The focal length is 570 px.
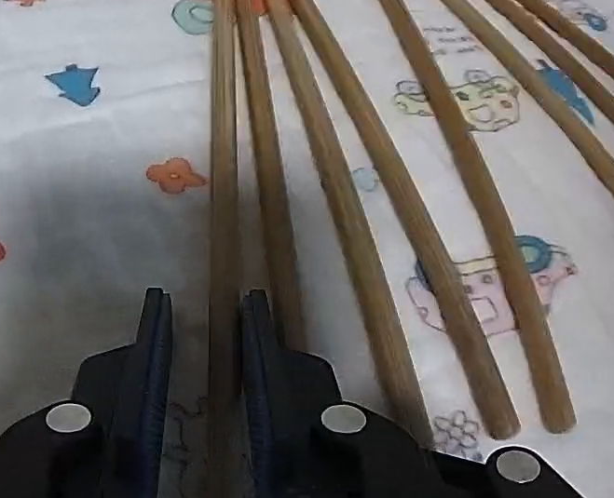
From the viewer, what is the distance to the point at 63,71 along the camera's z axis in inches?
6.26

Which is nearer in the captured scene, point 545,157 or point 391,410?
point 391,410

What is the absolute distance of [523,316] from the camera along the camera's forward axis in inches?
5.83

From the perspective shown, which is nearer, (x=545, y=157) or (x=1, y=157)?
(x=1, y=157)

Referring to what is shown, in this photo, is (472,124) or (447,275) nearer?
(447,275)

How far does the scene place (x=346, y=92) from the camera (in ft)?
0.574

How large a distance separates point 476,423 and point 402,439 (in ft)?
0.196

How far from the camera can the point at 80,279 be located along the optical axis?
12.8cm

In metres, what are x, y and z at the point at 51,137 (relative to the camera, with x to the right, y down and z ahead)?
(-0.070, -0.030, 0.146)

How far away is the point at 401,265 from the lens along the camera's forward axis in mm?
149

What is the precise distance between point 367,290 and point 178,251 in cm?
4.7

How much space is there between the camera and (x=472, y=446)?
0.422 ft

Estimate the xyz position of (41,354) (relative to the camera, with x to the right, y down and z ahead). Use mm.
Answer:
(-58, 25, 117)

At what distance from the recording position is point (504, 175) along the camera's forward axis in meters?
0.173

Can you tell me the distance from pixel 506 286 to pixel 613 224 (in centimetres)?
5.5

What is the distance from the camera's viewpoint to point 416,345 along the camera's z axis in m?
0.139

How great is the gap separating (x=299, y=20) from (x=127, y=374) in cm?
14.9

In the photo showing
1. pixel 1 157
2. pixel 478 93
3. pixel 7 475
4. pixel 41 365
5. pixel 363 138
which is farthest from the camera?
pixel 478 93

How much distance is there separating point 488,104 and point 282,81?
72 millimetres

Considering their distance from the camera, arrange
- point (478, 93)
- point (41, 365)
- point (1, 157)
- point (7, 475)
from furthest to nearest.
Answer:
point (478, 93)
point (1, 157)
point (41, 365)
point (7, 475)

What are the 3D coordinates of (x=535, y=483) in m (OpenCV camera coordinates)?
(0.033, 0.033, 0.072)

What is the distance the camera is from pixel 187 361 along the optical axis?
4.92 inches

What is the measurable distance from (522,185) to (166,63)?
0.119 m
